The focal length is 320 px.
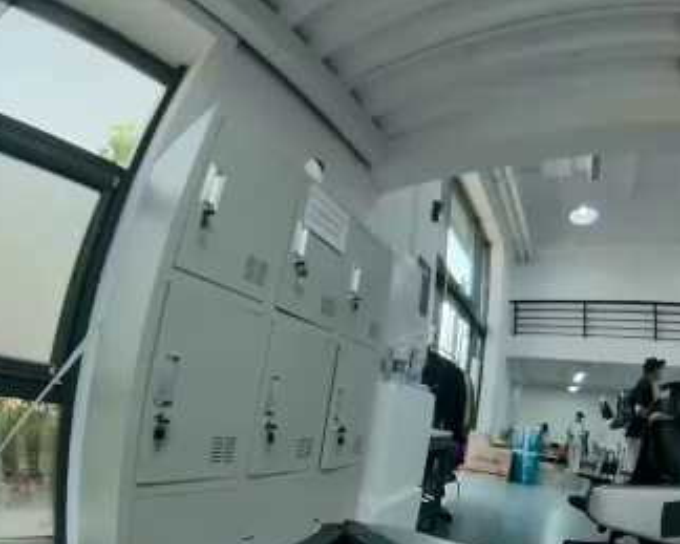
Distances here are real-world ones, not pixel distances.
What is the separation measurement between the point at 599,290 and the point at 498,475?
13.815 ft

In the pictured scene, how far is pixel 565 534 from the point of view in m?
1.65

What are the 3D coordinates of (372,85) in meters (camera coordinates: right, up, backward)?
(0.195, 1.132, -1.898)

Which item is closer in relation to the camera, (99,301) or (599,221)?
(99,301)

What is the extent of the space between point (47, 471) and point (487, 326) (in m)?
6.11

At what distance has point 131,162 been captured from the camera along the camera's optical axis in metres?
1.21

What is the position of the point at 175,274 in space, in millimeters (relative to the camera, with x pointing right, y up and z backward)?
(-345, 9, -634)

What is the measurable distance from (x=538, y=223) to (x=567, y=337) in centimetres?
228.8

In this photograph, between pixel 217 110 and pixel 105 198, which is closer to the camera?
pixel 217 110

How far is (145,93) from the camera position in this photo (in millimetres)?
1354

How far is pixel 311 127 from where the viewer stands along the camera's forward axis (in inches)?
71.60

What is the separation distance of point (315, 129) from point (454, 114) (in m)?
0.85

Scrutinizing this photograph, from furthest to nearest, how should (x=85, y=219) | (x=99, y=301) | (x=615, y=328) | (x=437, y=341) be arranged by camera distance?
1. (x=615, y=328)
2. (x=437, y=341)
3. (x=85, y=219)
4. (x=99, y=301)

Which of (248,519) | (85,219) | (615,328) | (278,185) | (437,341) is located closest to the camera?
(248,519)

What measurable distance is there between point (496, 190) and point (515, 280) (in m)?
2.12

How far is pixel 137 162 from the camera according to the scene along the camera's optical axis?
1233mm

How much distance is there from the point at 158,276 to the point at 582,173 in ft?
20.22

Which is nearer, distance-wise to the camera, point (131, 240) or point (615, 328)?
point (131, 240)

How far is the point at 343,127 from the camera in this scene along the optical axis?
6.369ft

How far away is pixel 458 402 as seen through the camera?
2467 millimetres

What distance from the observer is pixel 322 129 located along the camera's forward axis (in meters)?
1.89

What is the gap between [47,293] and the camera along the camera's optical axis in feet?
3.17

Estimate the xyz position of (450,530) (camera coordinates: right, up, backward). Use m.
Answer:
(0.825, -1.764, -1.680)
